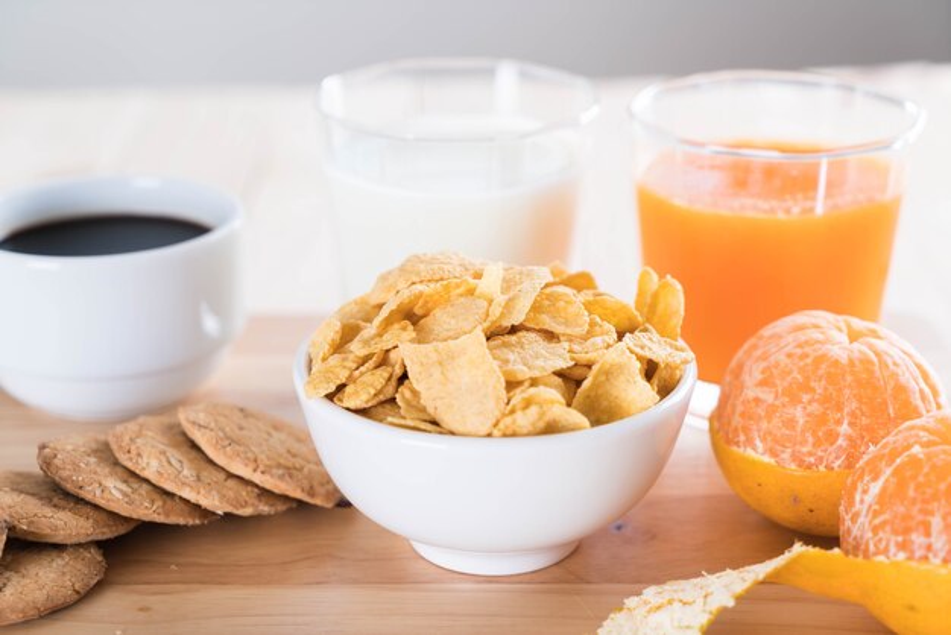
> Estimate the camera's range to the orange peel seen at [783, 488]. (Unit: inches) Number only.
21.7
> ok so the glass of milk seen at [451, 160] and the oat cookie seen at [187, 468], which one is further away from the camera in this shot
glass of milk
> How distant is the orange peel seen at [783, 488] from the white ceramic bowl seen at [494, 482]? (Unit: inches) Number only.
3.5
> need distance the point at [94, 300] to the oat cookie seen at [187, 468]
(Unit: inches) Number only.
3.4
